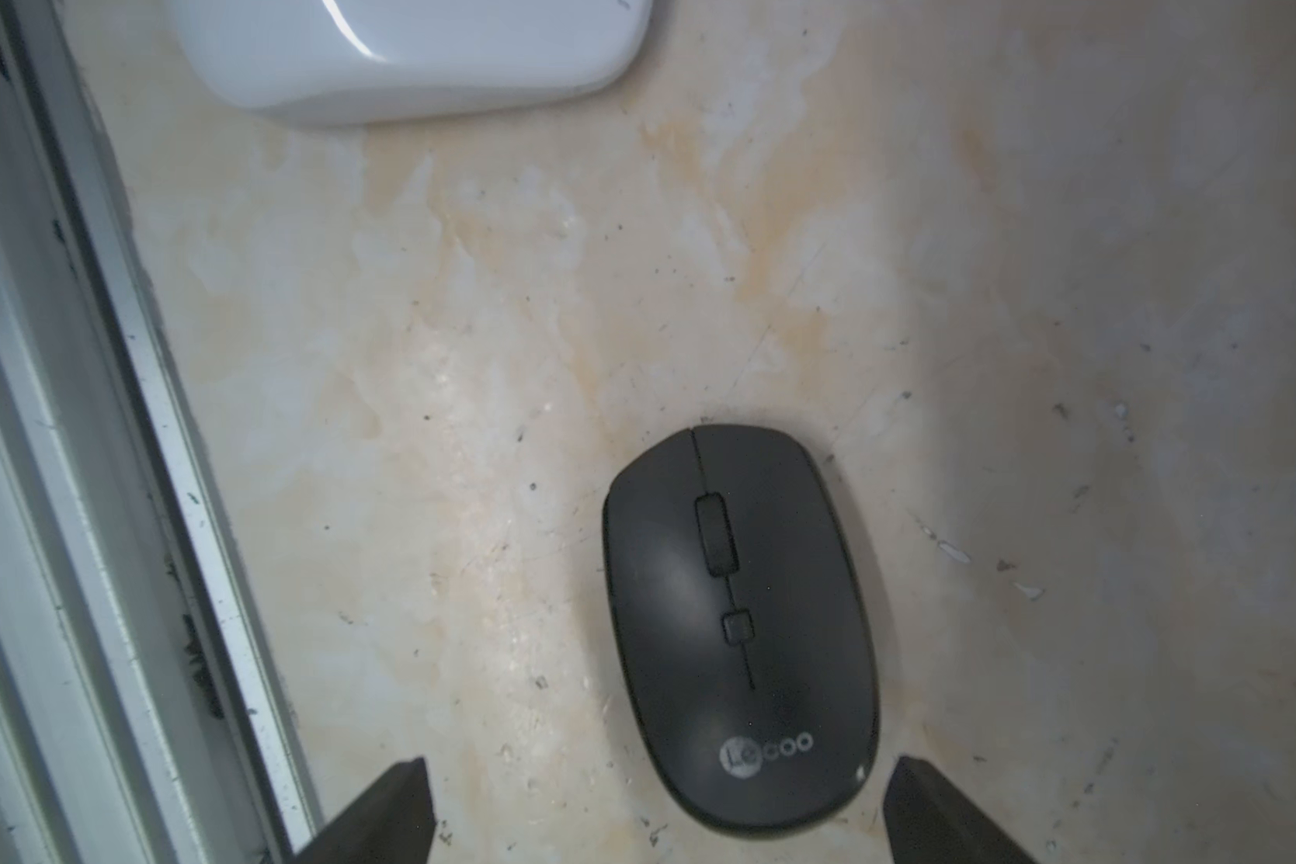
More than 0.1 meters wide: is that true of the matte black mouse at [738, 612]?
no
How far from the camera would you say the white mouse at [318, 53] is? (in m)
0.105 meters
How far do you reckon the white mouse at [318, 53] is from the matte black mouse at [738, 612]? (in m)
0.137 meters
